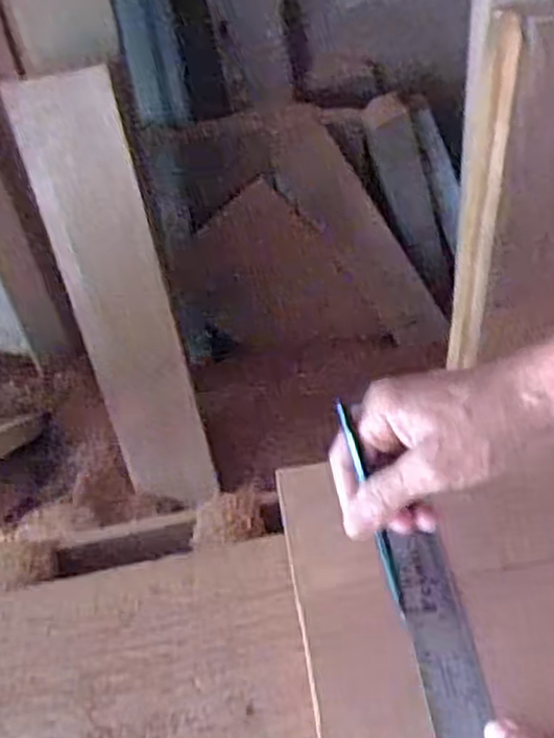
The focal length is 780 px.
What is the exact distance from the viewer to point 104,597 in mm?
524

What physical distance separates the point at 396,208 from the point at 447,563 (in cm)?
97.2

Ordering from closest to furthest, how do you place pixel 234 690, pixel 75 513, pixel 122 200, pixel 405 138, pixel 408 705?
pixel 408 705 → pixel 234 690 → pixel 122 200 → pixel 75 513 → pixel 405 138

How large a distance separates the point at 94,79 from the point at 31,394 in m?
0.648

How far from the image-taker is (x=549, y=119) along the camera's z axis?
3.332 feet

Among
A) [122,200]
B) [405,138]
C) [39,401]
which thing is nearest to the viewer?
[122,200]

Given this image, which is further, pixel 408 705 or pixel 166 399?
pixel 166 399

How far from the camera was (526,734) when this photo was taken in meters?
0.390

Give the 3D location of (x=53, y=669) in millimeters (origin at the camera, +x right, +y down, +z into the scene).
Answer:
(-142, 191, 491)

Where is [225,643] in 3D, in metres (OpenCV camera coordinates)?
(-0.033, 0.177, 0.495)

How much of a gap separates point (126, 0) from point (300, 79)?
0.312m

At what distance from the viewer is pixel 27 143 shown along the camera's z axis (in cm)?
92.6

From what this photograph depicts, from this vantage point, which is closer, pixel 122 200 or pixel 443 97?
pixel 122 200

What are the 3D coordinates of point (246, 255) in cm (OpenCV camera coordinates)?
(-5.2, -19.5, 135.3)

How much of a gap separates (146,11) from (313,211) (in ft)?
1.347

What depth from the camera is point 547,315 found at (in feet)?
3.905

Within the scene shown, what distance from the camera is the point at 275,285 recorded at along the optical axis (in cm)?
139.1

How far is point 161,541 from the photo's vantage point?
59.9cm

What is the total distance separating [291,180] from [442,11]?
0.338 meters

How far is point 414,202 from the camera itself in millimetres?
1353

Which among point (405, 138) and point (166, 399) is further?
point (405, 138)

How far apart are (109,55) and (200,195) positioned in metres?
0.255

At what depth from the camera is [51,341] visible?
135.7 centimetres
